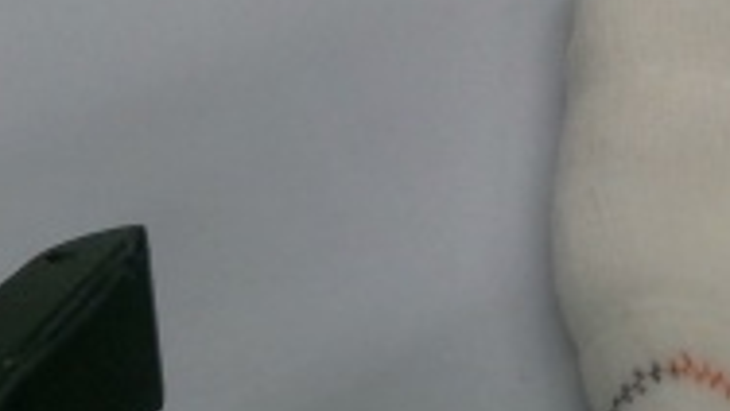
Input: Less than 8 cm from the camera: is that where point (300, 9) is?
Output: No.
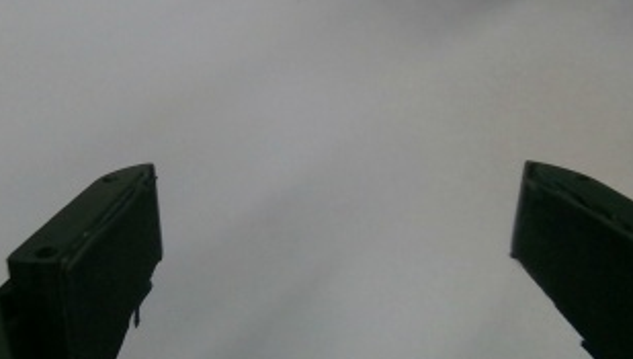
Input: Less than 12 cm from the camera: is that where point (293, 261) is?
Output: No.
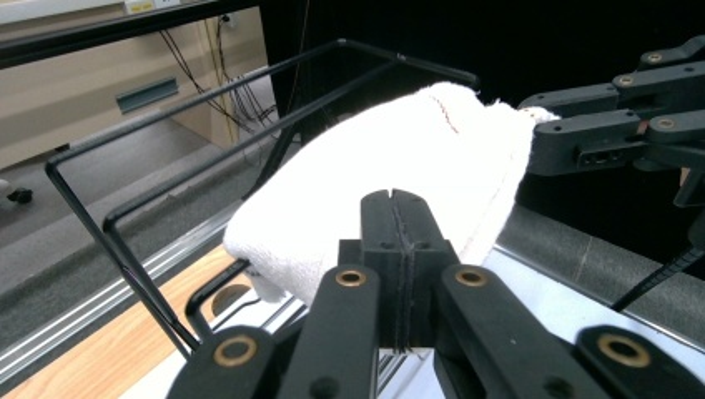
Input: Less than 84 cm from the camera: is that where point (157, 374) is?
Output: Yes.
